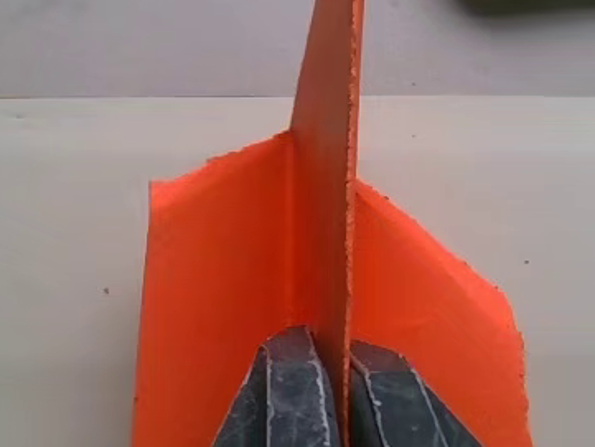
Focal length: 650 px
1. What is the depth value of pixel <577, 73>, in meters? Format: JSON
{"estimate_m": 0.164}
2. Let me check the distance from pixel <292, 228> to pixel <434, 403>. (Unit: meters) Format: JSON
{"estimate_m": 0.052}
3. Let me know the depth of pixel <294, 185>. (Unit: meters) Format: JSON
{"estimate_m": 0.123}
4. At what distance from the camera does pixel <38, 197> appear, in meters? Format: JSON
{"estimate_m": 0.131}
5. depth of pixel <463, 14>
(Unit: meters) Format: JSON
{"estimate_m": 0.172}
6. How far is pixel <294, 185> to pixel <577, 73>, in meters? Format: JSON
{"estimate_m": 0.086}
